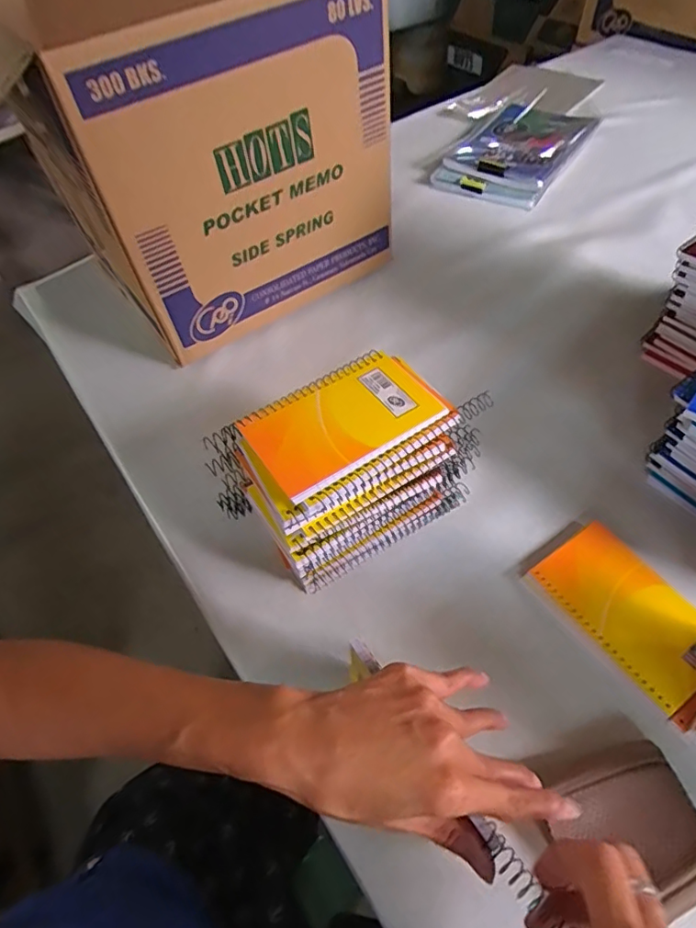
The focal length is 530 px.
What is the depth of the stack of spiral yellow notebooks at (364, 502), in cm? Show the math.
Endpoints: (267, 530), (491, 397)
True size ≈ 20.8 cm
Size in pixels = √((491 − 267)² + (530 − 397)²) = 261 px
Distance from the camera = focal length × true size / size in pixels = 530 × 20.8 / 261 = 42.2 cm
